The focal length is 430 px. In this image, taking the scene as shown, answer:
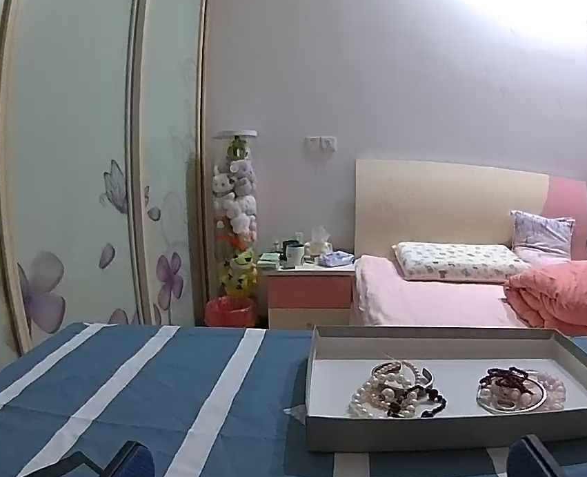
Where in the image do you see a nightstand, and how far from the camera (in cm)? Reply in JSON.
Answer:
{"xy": [309, 293], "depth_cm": 215.2}

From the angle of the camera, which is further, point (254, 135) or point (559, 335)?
point (254, 135)

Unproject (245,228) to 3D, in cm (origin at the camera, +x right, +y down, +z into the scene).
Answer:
(-25.3, -5.9, 227.5)

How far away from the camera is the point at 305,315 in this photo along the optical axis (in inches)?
85.38

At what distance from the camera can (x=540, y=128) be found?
2.242 m

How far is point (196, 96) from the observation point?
232.0 centimetres

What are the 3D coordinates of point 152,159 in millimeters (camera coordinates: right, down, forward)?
(-610, -362, 1773)

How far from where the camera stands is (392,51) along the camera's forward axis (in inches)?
89.74

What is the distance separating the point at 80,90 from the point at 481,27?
86.70 inches

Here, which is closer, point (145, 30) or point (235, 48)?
point (145, 30)

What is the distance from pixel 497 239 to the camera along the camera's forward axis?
2271mm

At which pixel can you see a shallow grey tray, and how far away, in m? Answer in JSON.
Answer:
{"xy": [471, 433], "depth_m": 0.293}

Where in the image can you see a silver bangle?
(519, 391)

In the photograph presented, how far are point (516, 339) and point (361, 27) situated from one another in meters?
2.268

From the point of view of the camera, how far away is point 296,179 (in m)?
2.419

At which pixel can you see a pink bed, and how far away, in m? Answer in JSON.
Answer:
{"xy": [471, 293], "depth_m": 1.748}

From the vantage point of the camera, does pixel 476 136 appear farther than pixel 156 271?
Yes

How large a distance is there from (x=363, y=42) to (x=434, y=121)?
0.619 meters

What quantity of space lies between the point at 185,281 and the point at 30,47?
1509mm

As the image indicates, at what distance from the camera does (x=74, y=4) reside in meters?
1.069

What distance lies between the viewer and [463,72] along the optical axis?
2.254 meters
